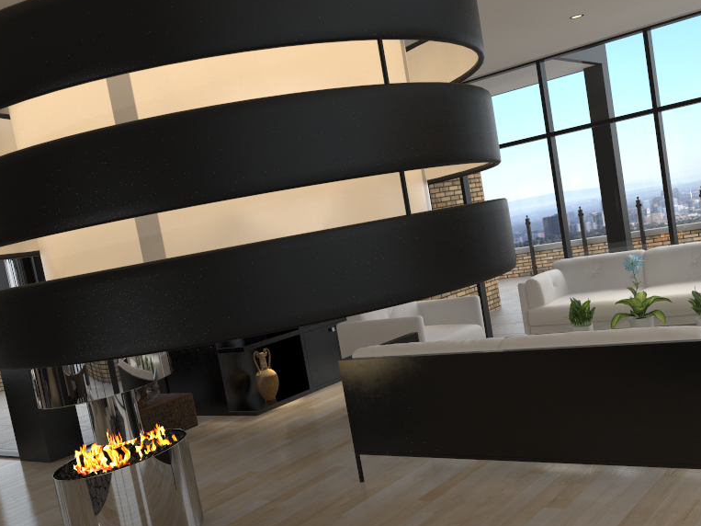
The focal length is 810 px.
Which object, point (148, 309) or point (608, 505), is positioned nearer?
point (148, 309)

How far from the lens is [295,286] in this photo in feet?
1.89

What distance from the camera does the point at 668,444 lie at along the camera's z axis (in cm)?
366

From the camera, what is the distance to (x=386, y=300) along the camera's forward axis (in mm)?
603

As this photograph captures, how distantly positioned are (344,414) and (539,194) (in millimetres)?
3084

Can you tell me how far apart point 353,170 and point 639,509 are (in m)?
3.56

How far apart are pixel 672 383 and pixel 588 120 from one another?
4.61 meters

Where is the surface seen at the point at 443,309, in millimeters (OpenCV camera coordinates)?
(810, 409, 7138)

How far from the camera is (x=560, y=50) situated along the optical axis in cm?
766

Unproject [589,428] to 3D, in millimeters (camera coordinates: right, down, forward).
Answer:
(1135, 785, 3866)

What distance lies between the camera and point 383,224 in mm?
604

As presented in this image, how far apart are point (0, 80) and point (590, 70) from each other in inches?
303

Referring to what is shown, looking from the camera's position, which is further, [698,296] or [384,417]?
[698,296]

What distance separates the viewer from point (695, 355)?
3.54 meters

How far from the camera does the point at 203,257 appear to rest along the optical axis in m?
0.57

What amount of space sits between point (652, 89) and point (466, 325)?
2671mm

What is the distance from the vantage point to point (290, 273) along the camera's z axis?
1.89 ft

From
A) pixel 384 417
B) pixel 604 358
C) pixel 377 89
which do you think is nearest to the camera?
pixel 377 89

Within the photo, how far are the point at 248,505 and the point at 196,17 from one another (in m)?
4.43

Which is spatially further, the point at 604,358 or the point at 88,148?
the point at 604,358

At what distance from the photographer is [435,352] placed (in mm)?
4375

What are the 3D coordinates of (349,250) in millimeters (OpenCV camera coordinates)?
(-1, -9, 591)

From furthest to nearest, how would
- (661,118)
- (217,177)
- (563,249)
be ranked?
(563,249) > (661,118) > (217,177)
